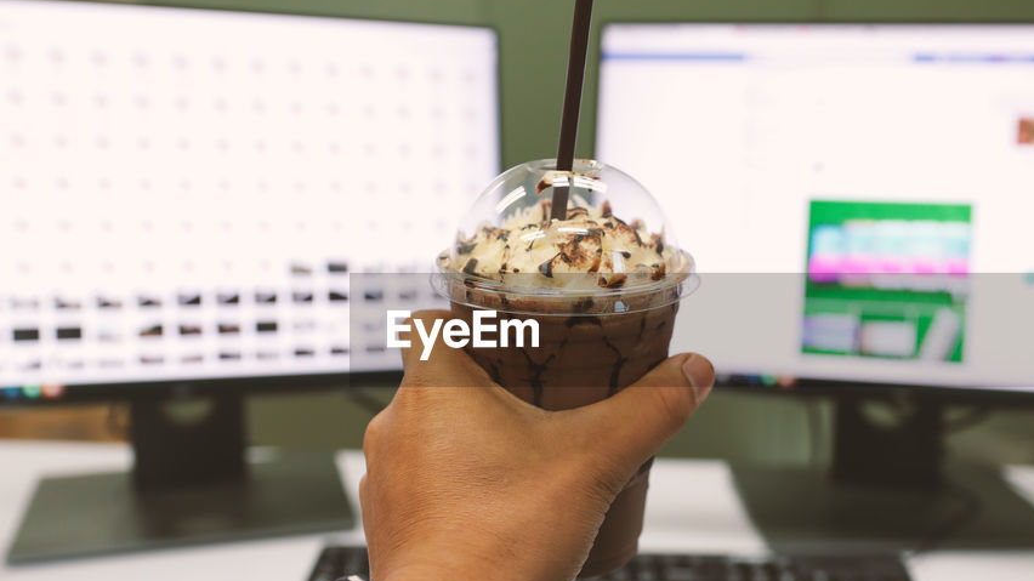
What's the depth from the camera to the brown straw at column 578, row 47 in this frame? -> Approximately 42.9 centimeters.
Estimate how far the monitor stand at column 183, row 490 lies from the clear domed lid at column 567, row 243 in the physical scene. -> Approximately 48.7 centimeters.
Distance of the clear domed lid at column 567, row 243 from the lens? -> Approximately 44.4 centimeters.
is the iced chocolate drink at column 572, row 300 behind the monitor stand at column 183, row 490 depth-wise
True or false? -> False.
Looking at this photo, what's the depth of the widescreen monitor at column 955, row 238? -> Approximately 73.5 centimeters.
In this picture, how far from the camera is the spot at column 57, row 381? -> Approximately 70.9 centimeters.
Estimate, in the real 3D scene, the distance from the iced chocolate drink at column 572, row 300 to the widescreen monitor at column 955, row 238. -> Approximately 40.9 centimeters.
